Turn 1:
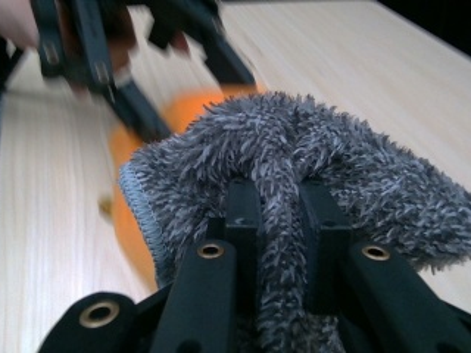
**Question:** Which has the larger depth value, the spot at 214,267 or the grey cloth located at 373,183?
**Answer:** the grey cloth located at 373,183

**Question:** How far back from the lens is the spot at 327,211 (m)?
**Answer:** roughly 0.08 m

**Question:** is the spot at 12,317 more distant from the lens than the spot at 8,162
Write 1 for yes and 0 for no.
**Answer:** 0

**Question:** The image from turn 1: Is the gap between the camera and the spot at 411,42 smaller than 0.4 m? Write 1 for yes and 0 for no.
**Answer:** 0

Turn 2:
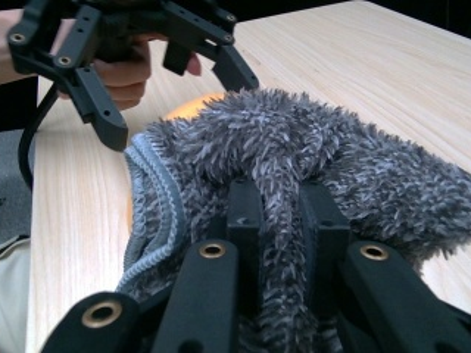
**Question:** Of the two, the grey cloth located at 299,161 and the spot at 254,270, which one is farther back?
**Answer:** the grey cloth located at 299,161

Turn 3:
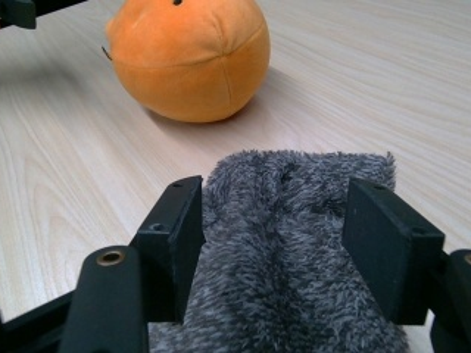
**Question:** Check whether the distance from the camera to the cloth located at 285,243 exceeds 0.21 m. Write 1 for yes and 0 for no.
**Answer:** 0

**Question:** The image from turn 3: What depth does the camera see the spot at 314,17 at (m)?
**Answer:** roughly 0.41 m

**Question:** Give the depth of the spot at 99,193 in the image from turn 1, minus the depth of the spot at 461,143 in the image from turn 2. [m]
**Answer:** -0.05 m

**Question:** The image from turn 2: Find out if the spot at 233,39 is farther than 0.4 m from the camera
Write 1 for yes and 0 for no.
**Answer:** 0

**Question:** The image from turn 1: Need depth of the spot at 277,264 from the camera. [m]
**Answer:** roughly 0.08 m

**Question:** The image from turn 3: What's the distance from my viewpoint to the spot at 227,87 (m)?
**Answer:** roughly 0.23 m

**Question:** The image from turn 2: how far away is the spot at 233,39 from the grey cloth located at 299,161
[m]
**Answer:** roughly 0.14 m

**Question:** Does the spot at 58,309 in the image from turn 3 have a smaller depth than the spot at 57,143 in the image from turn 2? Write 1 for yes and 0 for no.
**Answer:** 1

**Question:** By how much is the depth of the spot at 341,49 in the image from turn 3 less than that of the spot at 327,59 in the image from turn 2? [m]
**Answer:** 0.09 m

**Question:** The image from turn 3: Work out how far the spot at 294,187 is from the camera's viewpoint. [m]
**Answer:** roughly 0.17 m

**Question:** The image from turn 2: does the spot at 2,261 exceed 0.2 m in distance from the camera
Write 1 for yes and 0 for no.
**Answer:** 1

